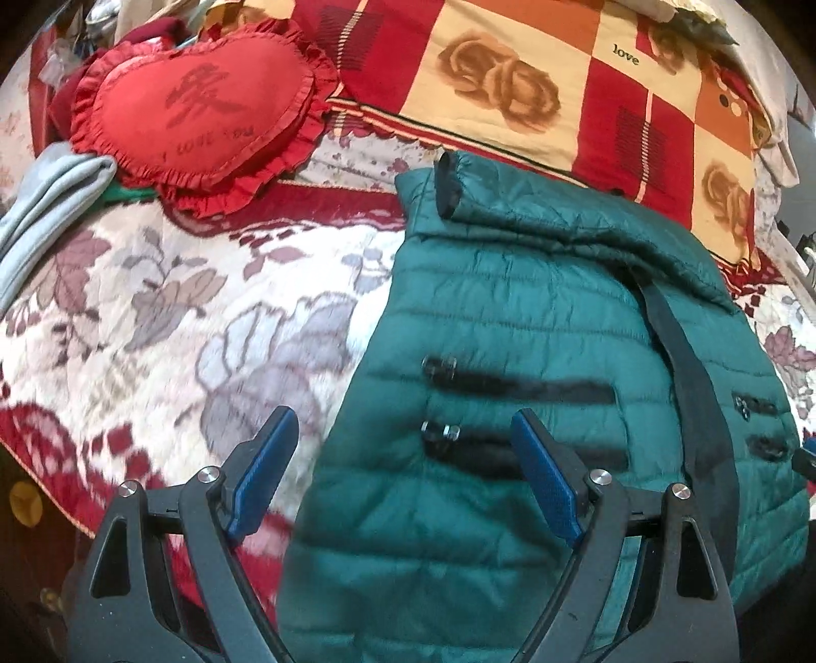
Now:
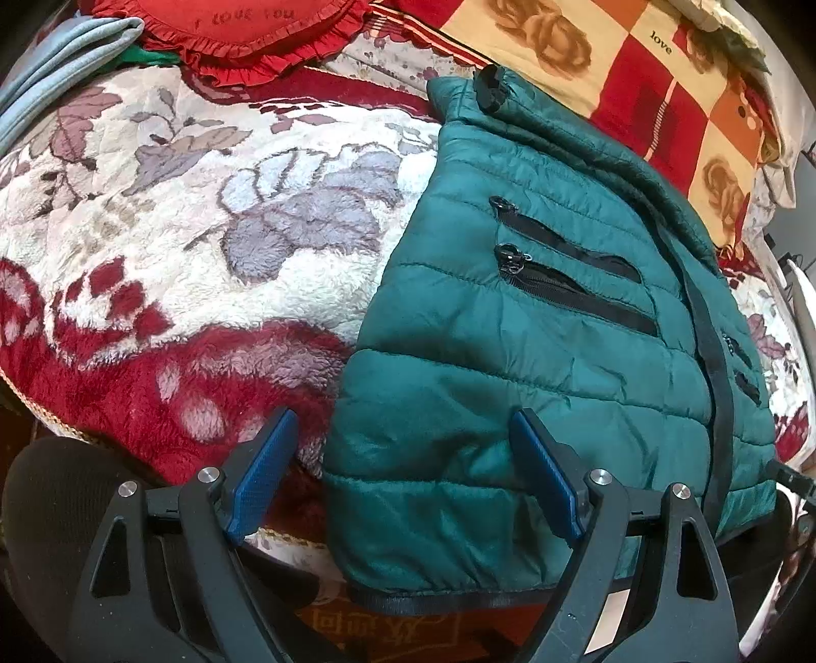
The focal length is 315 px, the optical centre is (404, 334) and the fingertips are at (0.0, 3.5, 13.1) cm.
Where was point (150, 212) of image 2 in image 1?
[145, 380]
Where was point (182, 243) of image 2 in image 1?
[172, 417]
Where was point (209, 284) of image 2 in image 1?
[195, 461]
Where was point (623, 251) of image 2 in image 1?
[595, 365]
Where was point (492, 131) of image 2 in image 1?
[452, 240]
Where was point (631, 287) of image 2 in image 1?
[598, 416]
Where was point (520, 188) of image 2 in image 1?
[469, 326]
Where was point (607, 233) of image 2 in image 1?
[577, 345]
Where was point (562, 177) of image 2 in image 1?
[527, 282]
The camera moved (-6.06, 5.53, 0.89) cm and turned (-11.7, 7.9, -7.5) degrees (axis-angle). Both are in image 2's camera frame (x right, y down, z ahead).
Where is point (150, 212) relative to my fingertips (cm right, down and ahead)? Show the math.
Same point in image 1: (145, 380)
Lens distortion: too large to triangulate
Depth by eye ≈ 15.3 cm
Right of the camera ≈ -17.6 cm
Down from the camera ≈ -8.5 cm
Offset = (right, down, depth) - fingertips = (-17.6, -8.5, 15.3) - (0.0, 3.5, 13.1) = (-17.6, -12.0, 2.2) cm
Would the fingertips close on that exact spot? no
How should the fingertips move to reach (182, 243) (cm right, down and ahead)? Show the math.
Same point in image 1: (172, 417)
Lens distortion: too large to triangulate
Depth by eye ≈ 14.5 cm
Right of the camera ≈ -13.0 cm
Down from the camera ≈ -5.4 cm
Offset = (right, down, depth) - fingertips = (-13.0, -5.4, 14.5) - (0.0, 3.5, 13.1) = (-13.0, -8.9, 1.4) cm
Would the fingertips close on that exact spot? no
